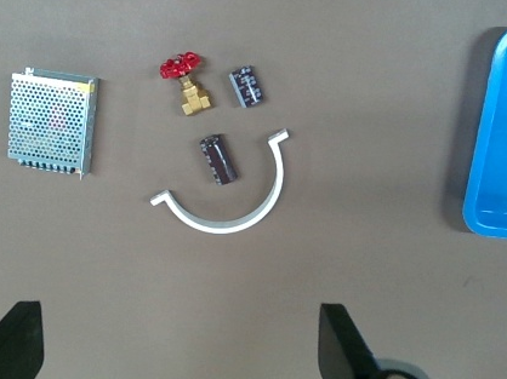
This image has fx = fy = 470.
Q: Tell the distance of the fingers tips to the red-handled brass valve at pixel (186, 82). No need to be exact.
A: 441 mm, roughly.
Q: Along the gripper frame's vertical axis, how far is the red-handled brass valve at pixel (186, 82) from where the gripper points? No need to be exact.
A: Move the gripper 110 mm up.
